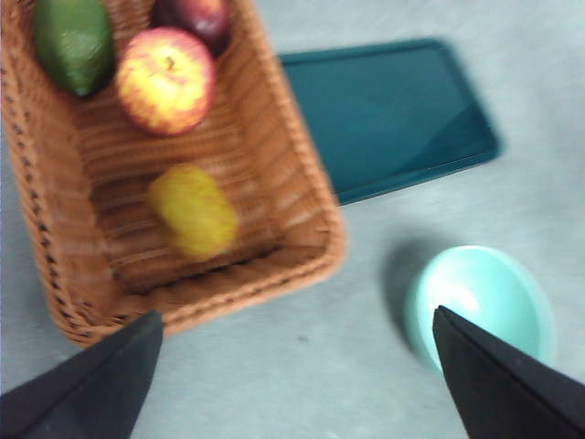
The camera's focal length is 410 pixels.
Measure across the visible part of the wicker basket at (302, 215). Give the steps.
Physical size ~ 19.6 cm
Edges: (16, 184), (299, 114)
Size in pixels = sqrt((299 - 16)**2 + (184 - 114)**2) = 292 px
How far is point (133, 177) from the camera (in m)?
0.324
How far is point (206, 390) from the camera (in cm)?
30.2
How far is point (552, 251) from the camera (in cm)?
44.7
